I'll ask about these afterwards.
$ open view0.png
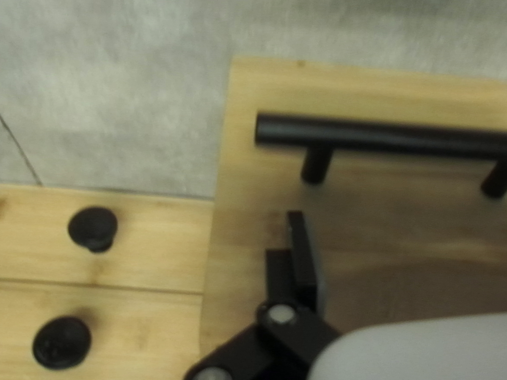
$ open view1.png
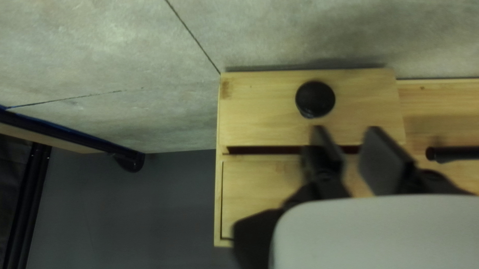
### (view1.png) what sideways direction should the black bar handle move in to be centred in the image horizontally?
Left.

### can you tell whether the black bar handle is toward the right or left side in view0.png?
Right.

